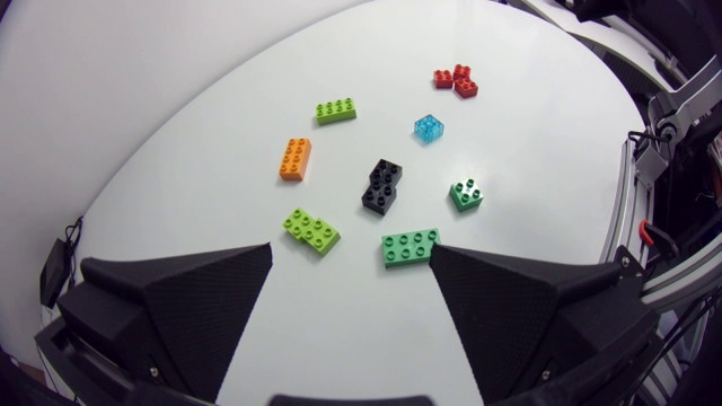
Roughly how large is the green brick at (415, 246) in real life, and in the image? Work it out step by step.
Physical span: about 5.6 cm
Edge pixels: (382, 252), (434, 244)
Apparent span = sqrt((434 - 382)^2 + (252 - 244)^2) = 53 px
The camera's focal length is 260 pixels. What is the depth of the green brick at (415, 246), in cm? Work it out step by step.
Depth = focal length * physical span / apparent span = 260 * 5.6 / 53 = 27.5 cm
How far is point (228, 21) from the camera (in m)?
0.53
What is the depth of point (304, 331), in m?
0.25
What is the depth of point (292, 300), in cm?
26.9
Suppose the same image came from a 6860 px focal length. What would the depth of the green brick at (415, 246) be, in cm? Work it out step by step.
Depth = focal length * physical span / apparent span = 6860 * 5.6 / 53 = 724.8 cm
